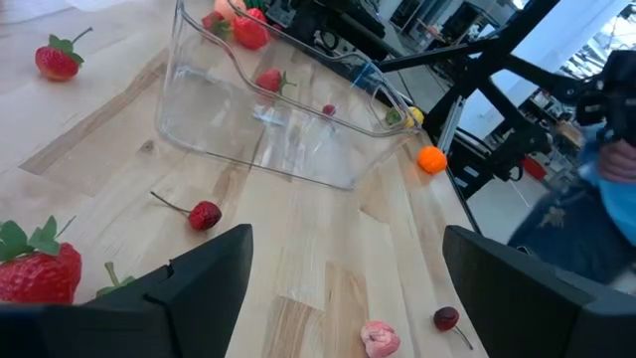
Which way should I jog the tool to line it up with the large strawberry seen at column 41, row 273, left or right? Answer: Left, that's it.
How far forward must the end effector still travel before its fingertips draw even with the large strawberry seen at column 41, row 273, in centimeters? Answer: Roughly 1.6 centimetres.
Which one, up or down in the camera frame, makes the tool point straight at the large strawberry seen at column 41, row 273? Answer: Camera frame says down.
